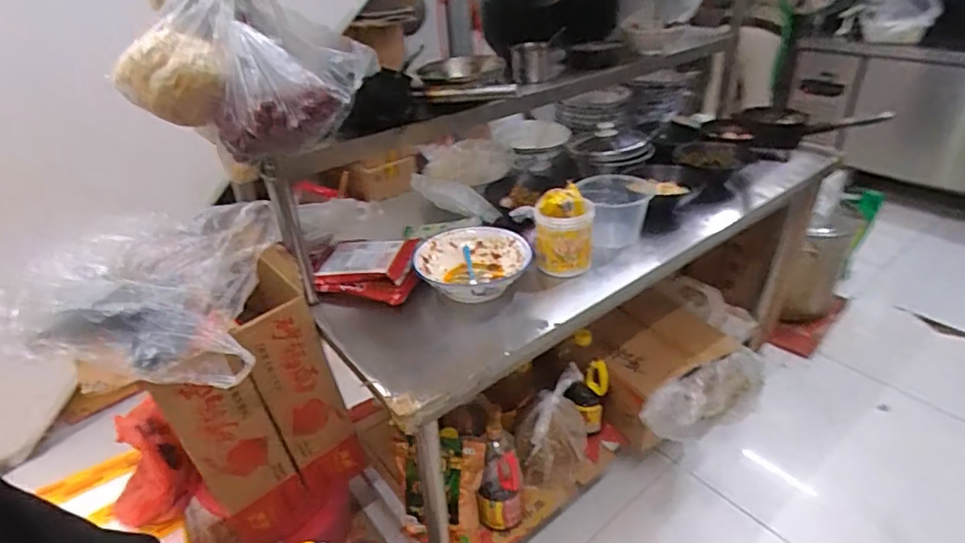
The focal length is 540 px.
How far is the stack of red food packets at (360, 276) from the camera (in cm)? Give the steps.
Edge pixels: (314, 275), (416, 275)
Actual size: about 21.1 cm
Size in pixels = 416 - 314 = 102 px
Distance = focal length * actual size / size in pixels = 540 * 21.1 / 102 = 111.7 cm
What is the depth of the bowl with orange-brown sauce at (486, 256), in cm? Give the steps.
Edge pixels: (413, 268), (532, 256)
Actual size: about 23.7 cm
Size in pixels = sqrt((532 - 413)^2 + (268 - 256)^2) = 120 px
Distance = focal length * actual size / size in pixels = 540 * 23.7 / 120 = 106.7 cm
